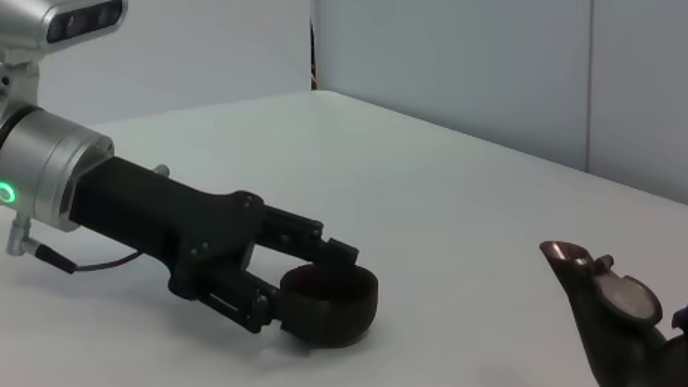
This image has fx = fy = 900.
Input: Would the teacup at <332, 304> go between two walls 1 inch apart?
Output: No
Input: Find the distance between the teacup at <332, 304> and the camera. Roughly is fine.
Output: 18 inches or so.
